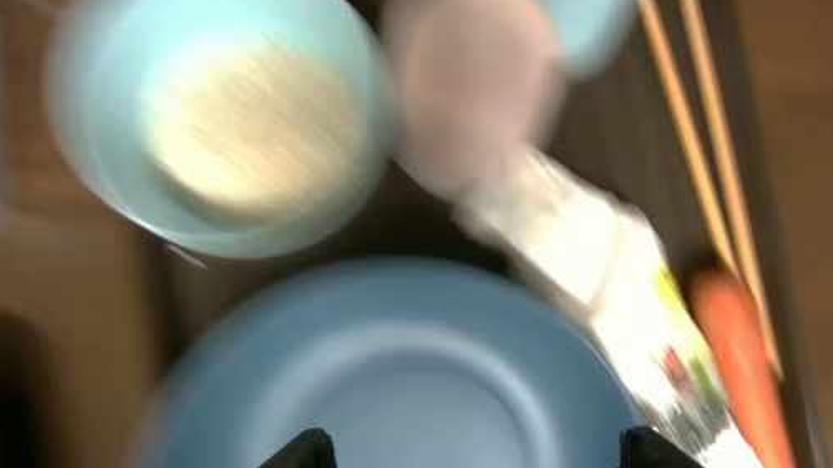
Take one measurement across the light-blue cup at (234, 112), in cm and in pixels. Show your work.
Physical size ~ 15.6 cm
Edge pixels: (50, 112), (390, 112)
Size in pixels = 390 - 50 = 340 px
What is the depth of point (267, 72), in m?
0.247
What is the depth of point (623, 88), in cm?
27.0
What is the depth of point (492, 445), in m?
0.255
